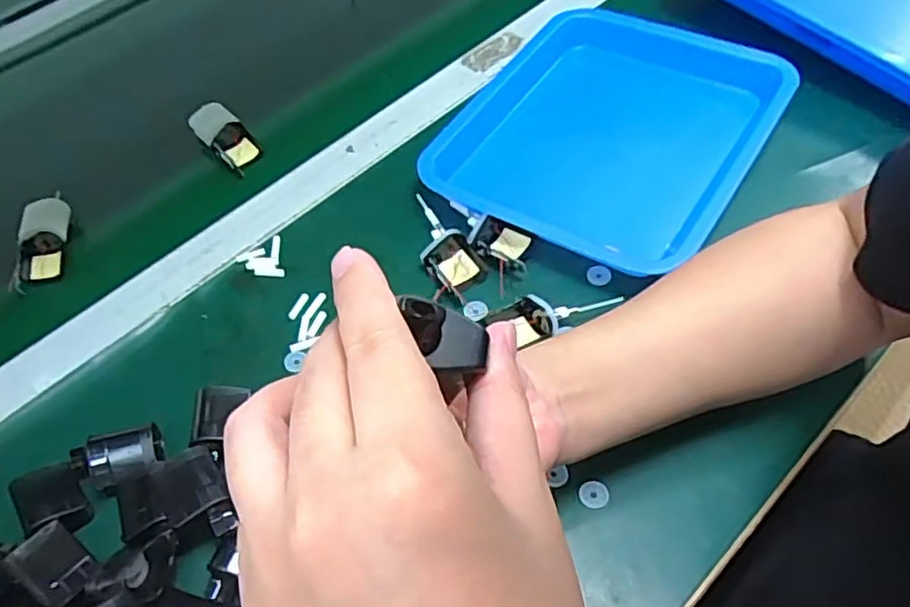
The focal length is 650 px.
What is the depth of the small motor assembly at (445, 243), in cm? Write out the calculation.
Opposite edges: (415, 193), (475, 283)
Real size ≈ 8.3 cm
Size in pixels = √((475 − 415)² + (283 − 193)²) = 108 px
Distance = focal length × real size ÷ size in pixels = 650 × 8.3 ÷ 108 = 50.0 cm
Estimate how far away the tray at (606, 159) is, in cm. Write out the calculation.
Opposite edges: (477, 92), (733, 200)
Real size ≈ 23.2 cm
Size in pixels = √((733 − 477)² + (200 − 92)²) = 278 px
Distance = focal length × real size ÷ size in pixels = 650 × 23.2 ÷ 278 = 54.2 cm
